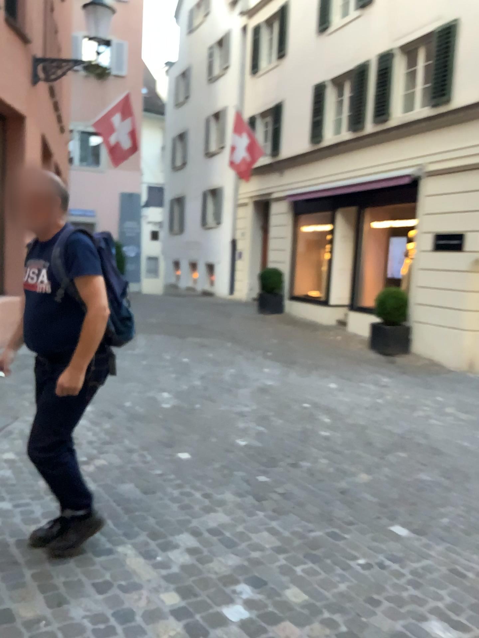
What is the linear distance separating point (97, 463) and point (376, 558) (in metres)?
1.79

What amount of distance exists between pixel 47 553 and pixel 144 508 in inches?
26.6

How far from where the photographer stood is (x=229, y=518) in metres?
2.94

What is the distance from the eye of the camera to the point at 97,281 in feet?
7.00

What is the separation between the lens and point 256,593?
226 centimetres

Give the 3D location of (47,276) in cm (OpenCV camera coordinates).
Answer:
(-77, -14, 218)

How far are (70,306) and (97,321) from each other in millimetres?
133

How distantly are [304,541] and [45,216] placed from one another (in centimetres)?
203

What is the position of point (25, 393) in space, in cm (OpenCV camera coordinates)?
(-189, 73, 478)

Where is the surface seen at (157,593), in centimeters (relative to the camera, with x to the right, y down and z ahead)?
(-33, 113, 217)

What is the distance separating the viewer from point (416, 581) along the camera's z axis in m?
2.57

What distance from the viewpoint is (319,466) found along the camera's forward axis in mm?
4023

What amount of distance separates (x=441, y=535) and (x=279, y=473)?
1.10 metres

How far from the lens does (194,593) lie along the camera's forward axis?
220 centimetres

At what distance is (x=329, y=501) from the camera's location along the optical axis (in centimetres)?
339

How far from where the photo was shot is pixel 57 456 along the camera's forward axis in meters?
2.23

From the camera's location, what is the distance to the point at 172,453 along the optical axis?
385cm
